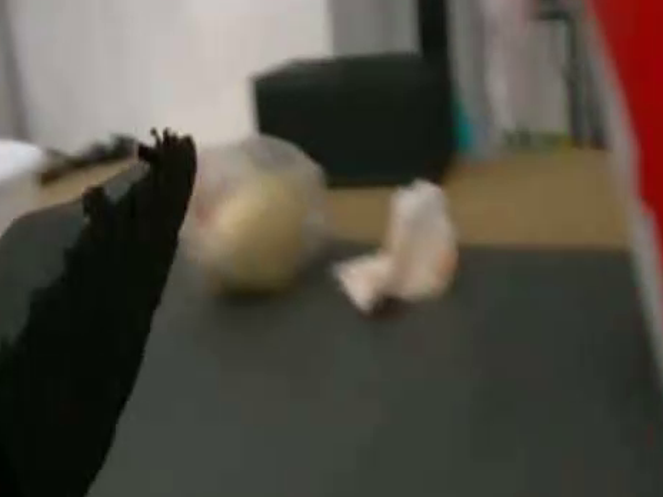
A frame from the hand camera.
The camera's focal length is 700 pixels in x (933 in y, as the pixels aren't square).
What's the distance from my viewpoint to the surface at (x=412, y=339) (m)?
About 0.422 metres from the camera.
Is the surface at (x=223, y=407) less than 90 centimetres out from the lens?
Yes
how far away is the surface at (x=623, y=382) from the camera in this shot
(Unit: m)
Roughly 0.357 metres.
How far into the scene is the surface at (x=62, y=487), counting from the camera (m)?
Maybe 0.091 metres.
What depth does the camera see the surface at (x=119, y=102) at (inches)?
About 41.4 inches from the camera.
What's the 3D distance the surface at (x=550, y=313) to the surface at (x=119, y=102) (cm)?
They're about 78.7 centimetres apart.
